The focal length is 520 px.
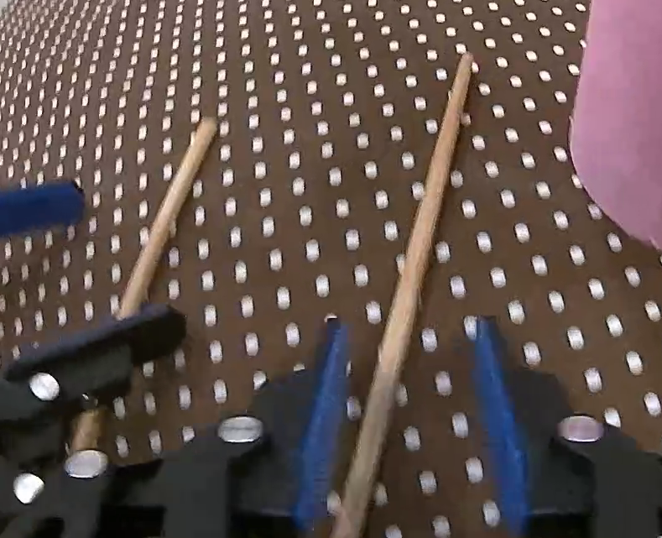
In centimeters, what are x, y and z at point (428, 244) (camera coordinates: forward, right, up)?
(14.2, 2.7, 0.7)

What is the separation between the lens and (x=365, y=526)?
4.50 inches

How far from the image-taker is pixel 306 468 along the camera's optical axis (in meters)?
0.08

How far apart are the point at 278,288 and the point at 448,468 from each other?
69mm

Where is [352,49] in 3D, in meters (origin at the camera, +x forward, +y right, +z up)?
(0.191, 0.007, 0.085)

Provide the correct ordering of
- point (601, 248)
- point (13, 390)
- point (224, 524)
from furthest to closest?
point (601, 248)
point (13, 390)
point (224, 524)

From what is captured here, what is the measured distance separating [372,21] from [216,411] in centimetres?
16.0

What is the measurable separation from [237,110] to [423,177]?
0.08m

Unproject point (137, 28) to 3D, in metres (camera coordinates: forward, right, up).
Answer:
(0.242, -0.108, 0.123)

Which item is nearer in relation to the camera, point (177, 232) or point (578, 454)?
point (578, 454)

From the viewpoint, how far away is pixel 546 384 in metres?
0.09

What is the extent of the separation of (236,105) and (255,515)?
157 mm

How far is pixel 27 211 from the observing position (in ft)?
0.55

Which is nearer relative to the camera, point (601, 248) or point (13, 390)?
point (13, 390)

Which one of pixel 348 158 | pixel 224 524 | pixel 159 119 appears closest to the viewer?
pixel 224 524

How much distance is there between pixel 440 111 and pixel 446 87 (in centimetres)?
1.2

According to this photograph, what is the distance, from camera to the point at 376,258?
146mm

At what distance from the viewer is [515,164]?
14.9 centimetres

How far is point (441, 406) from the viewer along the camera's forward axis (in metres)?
0.12

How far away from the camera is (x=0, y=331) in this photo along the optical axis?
0.17m

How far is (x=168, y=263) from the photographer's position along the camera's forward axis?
0.539 feet

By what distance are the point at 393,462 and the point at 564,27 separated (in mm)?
169

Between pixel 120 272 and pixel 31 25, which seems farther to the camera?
pixel 31 25
